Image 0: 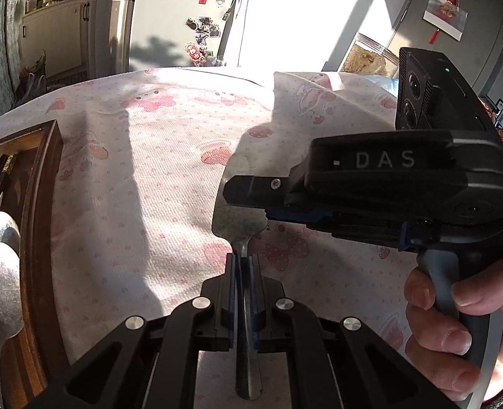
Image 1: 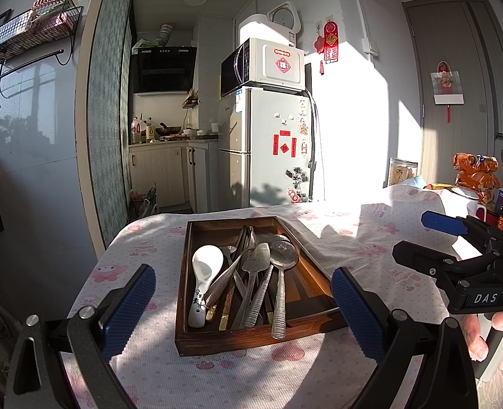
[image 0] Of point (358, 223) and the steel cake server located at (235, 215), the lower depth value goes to point (358, 223).
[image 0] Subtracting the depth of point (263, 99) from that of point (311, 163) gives -19.0 centimeters.
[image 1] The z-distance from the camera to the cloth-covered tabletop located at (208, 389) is 12.9 centimeters.
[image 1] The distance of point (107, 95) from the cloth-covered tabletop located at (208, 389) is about 141.7 centimeters.
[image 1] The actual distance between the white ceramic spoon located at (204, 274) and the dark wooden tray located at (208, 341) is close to 11.0 centimeters.
